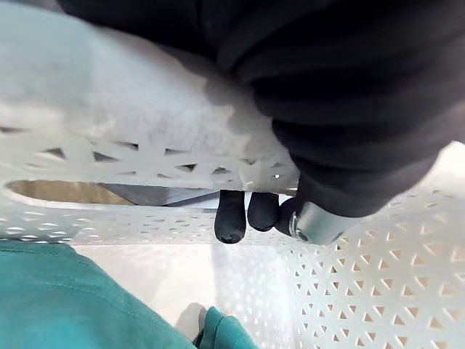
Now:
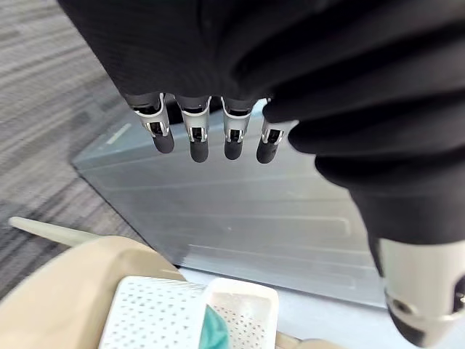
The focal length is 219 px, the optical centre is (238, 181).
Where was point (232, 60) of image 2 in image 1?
on the gripper
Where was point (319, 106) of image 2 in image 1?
on the gripper
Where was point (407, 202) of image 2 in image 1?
on the gripper
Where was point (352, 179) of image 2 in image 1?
on the gripper
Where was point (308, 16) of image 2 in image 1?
on the gripper
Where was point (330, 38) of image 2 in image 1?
on the gripper
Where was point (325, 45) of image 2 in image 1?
on the gripper
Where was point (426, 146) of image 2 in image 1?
on the gripper
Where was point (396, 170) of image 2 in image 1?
on the gripper
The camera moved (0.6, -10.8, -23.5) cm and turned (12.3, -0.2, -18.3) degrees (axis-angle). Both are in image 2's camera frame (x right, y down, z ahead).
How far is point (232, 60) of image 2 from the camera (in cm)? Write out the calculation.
Match in image 1: it moves with the camera, so can't triangulate
Depth by eye ≈ 6.5 cm
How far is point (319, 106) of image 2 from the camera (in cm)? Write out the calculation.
Match in image 1: it moves with the camera, so can't triangulate
Depth by eye ≈ 5.9 cm
